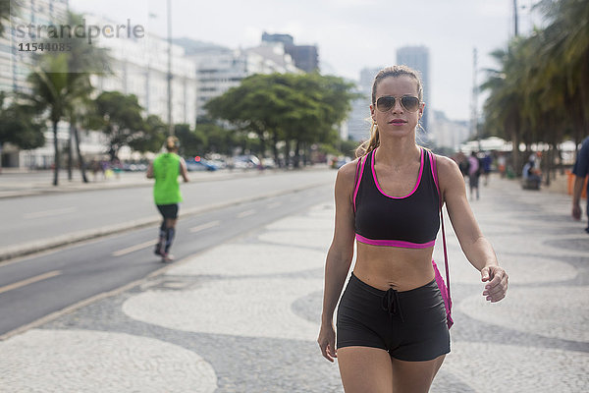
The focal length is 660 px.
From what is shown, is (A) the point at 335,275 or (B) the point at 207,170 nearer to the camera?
(A) the point at 335,275

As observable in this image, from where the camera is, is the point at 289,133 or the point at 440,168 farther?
the point at 289,133

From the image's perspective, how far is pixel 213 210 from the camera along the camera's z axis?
18906 millimetres

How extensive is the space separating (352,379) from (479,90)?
49968mm

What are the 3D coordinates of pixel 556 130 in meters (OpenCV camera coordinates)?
(15.78, -4.00, 39.66)

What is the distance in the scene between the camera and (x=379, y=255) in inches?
98.9

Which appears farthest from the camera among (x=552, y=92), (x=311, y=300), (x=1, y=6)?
(x=552, y=92)

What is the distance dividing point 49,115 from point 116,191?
6021mm

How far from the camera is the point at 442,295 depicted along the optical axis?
2.64 metres

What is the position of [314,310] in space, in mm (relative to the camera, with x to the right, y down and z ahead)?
(187, 1061, 6102)

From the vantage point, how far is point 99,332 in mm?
5344

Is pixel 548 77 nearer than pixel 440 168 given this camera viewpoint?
No

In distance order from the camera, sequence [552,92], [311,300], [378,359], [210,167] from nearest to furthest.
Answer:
[378,359], [311,300], [552,92], [210,167]

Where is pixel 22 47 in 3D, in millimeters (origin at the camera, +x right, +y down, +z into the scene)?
(-6248, -3411, 15078)

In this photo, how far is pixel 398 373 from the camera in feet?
8.37

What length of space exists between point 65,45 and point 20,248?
2809 cm

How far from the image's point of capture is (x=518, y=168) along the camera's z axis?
47.6m

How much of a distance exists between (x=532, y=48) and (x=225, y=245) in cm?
1857

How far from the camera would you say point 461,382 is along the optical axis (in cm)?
413

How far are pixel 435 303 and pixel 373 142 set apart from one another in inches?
29.0

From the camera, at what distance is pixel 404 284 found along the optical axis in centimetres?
251

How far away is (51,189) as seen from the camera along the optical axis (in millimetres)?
29844

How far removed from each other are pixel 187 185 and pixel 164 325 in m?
30.6
